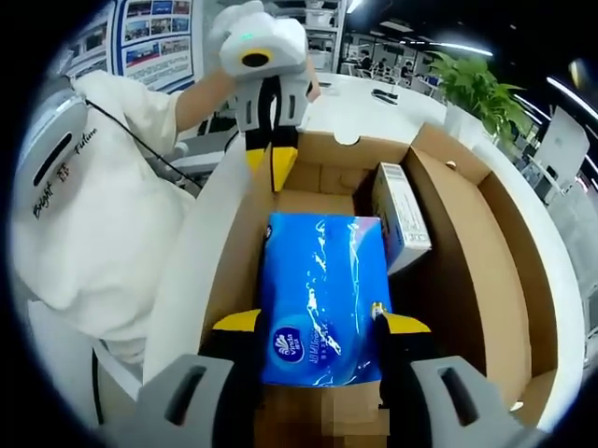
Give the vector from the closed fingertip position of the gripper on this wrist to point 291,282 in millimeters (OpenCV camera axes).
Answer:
(-26, -21, -7)

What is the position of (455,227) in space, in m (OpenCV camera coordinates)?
(0.105, 0.000, 0.121)

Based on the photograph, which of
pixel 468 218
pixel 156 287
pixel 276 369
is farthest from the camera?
pixel 156 287

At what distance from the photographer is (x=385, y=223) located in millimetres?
188

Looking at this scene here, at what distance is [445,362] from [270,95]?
0.24 meters

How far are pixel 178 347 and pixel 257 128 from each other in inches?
9.02

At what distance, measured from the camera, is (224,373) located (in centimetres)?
5.0

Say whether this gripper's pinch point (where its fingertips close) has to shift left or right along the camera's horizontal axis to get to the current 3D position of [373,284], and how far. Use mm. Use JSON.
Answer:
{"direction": "right", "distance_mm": 28}

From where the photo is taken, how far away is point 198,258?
0.19 m

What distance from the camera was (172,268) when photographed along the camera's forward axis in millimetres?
178

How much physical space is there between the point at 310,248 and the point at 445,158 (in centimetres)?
20.9

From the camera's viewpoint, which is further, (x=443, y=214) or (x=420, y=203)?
(x=420, y=203)

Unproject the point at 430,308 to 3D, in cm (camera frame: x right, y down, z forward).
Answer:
(9.4, 6.6, 13.2)

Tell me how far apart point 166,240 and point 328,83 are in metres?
0.96

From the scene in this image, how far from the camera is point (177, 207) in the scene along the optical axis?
10.38 inches

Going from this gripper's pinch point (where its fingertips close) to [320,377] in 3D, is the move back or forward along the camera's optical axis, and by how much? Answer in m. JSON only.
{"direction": "back", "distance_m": 0.043}

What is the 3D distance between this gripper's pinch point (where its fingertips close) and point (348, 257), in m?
0.04

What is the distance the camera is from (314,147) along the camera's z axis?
205mm

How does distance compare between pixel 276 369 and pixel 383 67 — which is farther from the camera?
pixel 383 67

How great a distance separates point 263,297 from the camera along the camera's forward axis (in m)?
0.12

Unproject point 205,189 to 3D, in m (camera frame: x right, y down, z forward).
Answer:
(-0.165, -0.057, 0.258)

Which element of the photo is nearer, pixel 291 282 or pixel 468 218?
pixel 291 282

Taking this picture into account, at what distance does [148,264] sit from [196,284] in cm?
8.8

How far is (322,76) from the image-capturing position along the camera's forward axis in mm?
1037

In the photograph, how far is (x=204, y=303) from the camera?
161mm

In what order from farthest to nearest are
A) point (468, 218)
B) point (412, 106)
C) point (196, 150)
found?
point (196, 150)
point (412, 106)
point (468, 218)

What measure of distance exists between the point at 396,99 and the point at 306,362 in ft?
3.50
